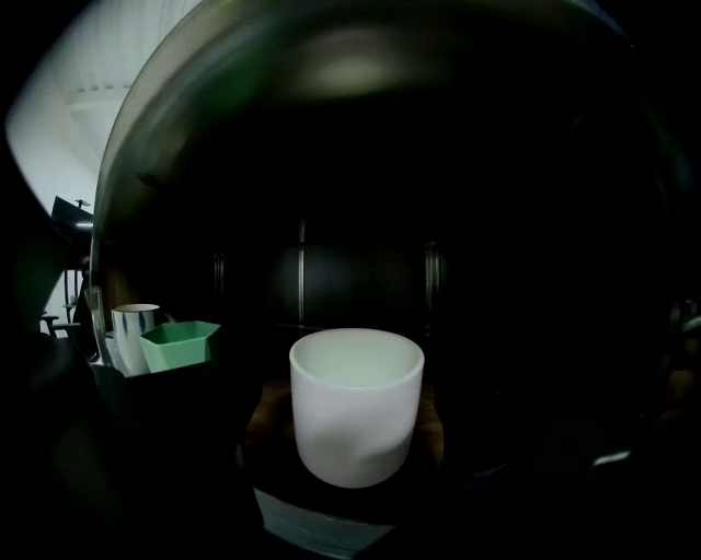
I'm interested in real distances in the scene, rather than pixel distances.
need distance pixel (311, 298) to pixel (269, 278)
0.158 metres

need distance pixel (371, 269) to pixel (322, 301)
0.162 metres

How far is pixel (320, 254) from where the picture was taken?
0.463 metres

